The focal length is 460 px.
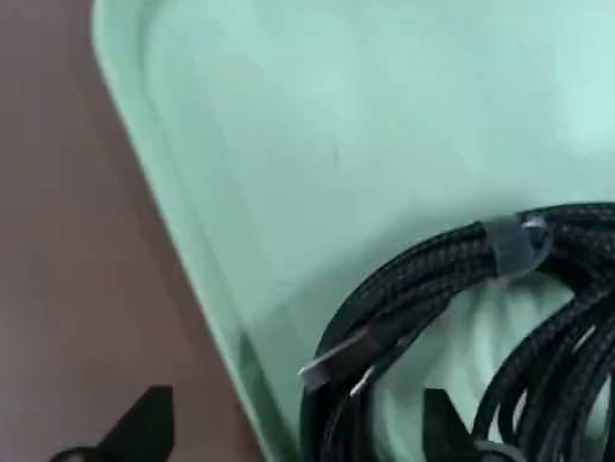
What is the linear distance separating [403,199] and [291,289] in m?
0.06

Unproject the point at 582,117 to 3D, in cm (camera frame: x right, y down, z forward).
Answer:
(10.5, -4.3, 17.1)

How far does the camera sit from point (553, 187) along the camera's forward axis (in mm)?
175

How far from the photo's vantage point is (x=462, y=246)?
15.1cm

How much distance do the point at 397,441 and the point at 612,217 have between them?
120mm

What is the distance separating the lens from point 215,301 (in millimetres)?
170

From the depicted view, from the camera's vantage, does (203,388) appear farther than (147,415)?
Yes

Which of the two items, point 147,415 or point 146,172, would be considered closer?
point 147,415

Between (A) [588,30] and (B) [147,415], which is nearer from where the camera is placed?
(B) [147,415]

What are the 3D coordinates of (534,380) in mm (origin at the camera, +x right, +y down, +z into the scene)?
(79, 52, 154)

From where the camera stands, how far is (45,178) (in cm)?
16.6

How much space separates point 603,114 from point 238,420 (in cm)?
18.8

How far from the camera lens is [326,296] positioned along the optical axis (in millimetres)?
178

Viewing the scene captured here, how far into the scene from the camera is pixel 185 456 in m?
0.19

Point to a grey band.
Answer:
[520, 244]

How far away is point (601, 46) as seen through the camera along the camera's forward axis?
0.548 ft

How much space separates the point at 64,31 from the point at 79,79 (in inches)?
0.62

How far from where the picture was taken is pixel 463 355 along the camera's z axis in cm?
18.4
